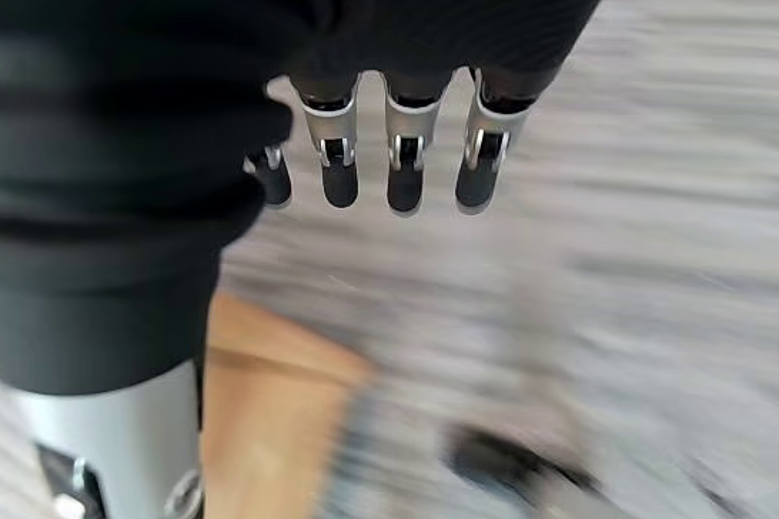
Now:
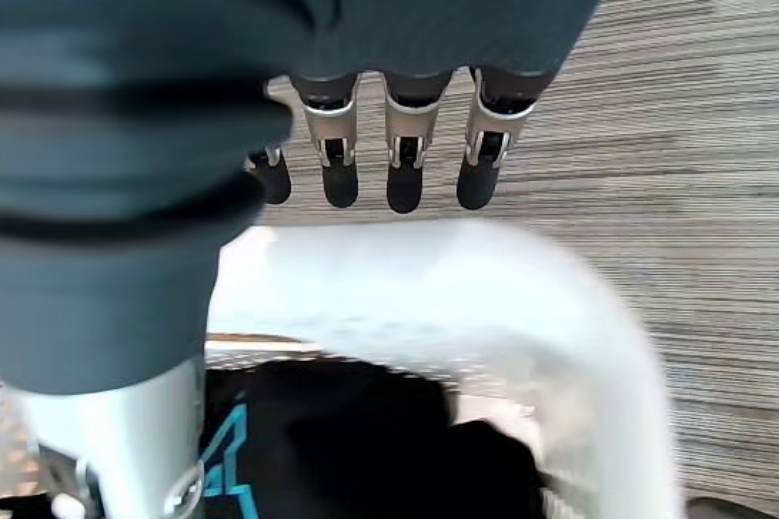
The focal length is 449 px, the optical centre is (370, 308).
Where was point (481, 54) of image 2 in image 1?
on the gripper
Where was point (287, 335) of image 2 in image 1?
out of view
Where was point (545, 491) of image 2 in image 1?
hidden
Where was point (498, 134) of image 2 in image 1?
on the gripper
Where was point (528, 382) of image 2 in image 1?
out of view
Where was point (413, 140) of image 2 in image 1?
on the gripper
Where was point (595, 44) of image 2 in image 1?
out of view
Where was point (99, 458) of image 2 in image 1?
on the gripper
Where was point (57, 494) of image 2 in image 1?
on the gripper
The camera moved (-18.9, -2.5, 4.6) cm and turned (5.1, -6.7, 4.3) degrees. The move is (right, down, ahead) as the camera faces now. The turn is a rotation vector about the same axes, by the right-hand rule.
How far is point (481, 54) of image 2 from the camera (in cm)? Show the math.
In image 1: it moves with the camera, so can't triangulate
Estimated depth ≈ 8.2 cm
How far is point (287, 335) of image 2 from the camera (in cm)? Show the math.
In image 1: out of view, so can't triangulate
Estimated depth ≈ 15.5 cm
